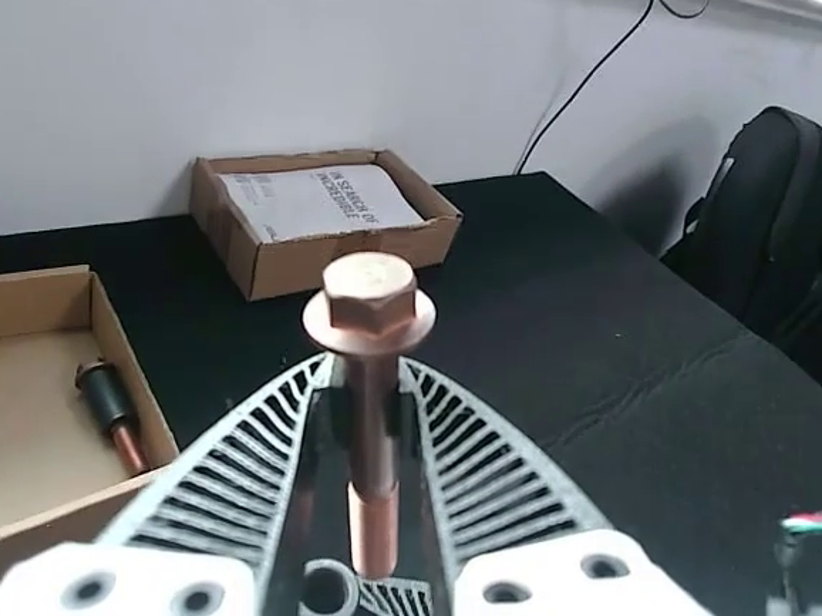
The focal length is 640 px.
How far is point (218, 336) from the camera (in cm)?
44.7
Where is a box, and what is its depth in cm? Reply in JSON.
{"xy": [265, 271], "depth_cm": 45.1}
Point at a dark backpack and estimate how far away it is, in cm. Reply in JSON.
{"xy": [748, 249], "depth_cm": 88.2}
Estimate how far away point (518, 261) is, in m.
0.649
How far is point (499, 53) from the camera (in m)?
0.634
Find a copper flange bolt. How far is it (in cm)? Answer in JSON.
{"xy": [369, 316], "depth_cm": 10.7}
